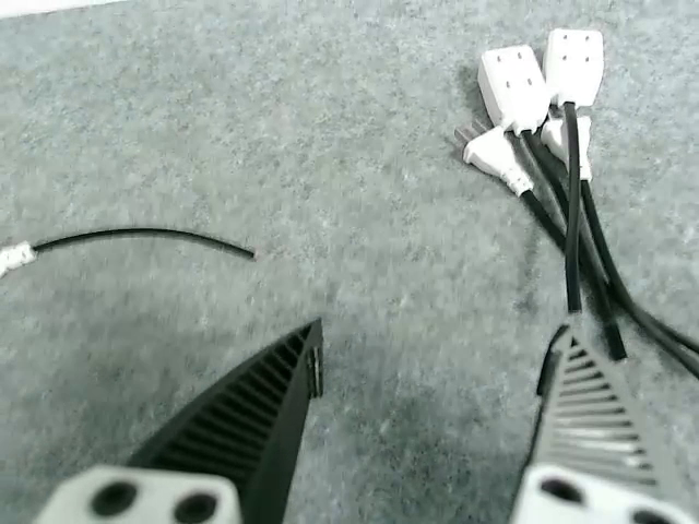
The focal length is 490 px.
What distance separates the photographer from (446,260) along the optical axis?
242 millimetres

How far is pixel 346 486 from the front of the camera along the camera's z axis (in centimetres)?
19.5

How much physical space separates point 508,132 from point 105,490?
262 mm

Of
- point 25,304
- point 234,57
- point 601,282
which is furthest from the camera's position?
point 234,57

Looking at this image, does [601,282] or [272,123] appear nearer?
[601,282]

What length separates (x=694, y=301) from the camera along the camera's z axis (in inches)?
8.53

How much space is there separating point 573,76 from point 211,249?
0.710 ft

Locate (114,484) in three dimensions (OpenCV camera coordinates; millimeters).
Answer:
(-35, 33, 74)

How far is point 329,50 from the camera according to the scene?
13.13 inches

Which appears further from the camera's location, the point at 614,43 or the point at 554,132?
the point at 614,43

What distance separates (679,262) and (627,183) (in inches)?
1.91

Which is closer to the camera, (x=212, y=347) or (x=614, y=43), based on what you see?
(x=212, y=347)

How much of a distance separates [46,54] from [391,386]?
1.179ft

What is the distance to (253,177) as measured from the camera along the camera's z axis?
0.933ft

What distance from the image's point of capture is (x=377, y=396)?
0.210 metres

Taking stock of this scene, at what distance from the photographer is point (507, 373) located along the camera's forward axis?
210mm

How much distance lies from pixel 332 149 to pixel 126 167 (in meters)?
0.127

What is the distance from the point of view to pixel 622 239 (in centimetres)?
23.7

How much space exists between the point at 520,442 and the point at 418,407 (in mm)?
41

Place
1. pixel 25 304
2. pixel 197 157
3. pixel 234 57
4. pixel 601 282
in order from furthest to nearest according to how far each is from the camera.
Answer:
pixel 234 57
pixel 197 157
pixel 25 304
pixel 601 282

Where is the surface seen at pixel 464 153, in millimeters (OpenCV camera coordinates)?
(62, -59, 266)

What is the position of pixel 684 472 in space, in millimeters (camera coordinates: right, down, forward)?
(126, 79, 184)

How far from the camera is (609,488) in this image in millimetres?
72
